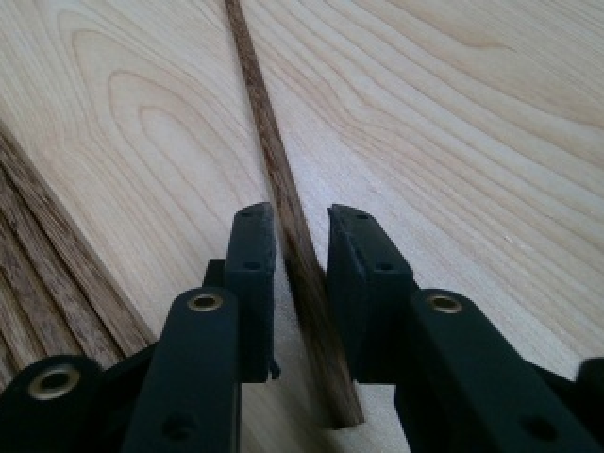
Input: Tell me the distance from the viewpoint to pixel [189, 340]. (in cm)
Output: Estimated at 6.0 cm.
Input: 3.4 cm: is pixel [416, 367] farther than that from the camera?
Output: yes
Input: The single brown chopstick at [265, 121] is how far from the camera? (in cm)
Output: About 13.7 cm.
Input: Pixel [521, 348] and pixel [36, 70]: which of them is farther from the lens?
Output: That's pixel [36, 70].
Input: Let me know the depth of pixel [268, 253]. (in cm)
Output: Its depth is about 7.8 cm.
